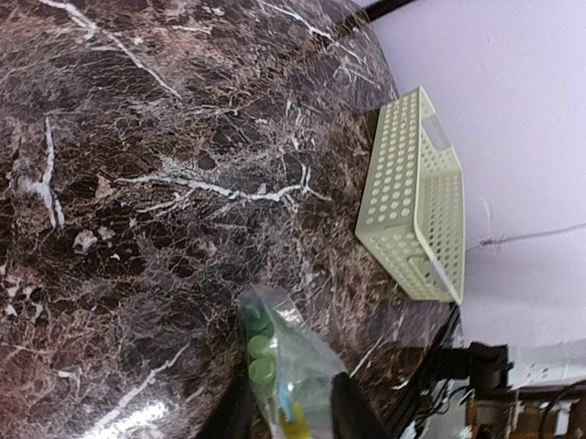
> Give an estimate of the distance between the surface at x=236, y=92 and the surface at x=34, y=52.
Around 179 millimetres.
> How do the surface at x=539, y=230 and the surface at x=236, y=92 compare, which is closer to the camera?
The surface at x=236, y=92.
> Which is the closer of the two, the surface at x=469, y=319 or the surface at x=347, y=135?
The surface at x=347, y=135.
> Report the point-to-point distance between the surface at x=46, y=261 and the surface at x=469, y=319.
Around 826 millimetres.
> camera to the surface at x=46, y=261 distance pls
Around 144 millimetres.
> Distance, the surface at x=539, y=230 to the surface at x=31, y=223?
Around 785 millimetres.
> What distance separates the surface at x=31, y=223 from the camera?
Around 141 millimetres.
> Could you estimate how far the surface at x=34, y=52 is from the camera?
Around 144 millimetres.
